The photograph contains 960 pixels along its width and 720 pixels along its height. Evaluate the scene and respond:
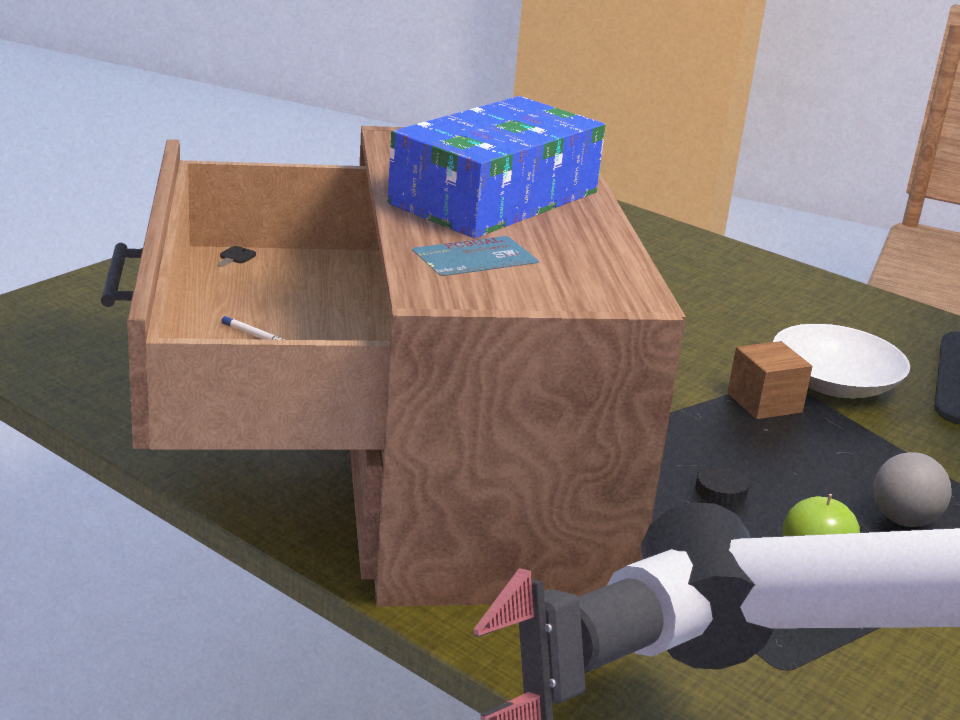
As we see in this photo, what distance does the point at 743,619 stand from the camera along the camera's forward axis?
886 millimetres

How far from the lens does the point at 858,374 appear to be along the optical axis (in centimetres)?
147.4

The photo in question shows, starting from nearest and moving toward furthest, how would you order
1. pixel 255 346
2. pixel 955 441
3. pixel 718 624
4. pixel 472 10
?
pixel 718 624, pixel 255 346, pixel 955 441, pixel 472 10

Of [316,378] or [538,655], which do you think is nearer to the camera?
[538,655]

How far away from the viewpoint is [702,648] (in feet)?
2.94

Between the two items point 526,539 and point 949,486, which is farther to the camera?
point 949,486

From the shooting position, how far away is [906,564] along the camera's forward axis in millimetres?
823

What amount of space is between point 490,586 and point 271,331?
294 mm

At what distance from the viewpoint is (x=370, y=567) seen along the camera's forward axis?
106.3 cm

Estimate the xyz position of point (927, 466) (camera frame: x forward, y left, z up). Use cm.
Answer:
(119.1, -39.4, -9.4)

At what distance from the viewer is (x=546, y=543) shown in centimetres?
105.3

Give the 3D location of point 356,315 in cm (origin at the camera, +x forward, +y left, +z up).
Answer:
(120.6, 11.0, 4.0)

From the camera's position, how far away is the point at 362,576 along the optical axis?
1066 millimetres

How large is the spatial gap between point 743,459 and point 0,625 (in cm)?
119.9

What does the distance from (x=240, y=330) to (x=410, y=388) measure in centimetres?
24.8

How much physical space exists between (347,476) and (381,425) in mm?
228

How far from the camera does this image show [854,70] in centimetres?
356.8

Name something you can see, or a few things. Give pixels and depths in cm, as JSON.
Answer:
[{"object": "card", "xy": [474, 255], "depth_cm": 104.7}, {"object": "bowl", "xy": [846, 359], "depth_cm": 149.6}]
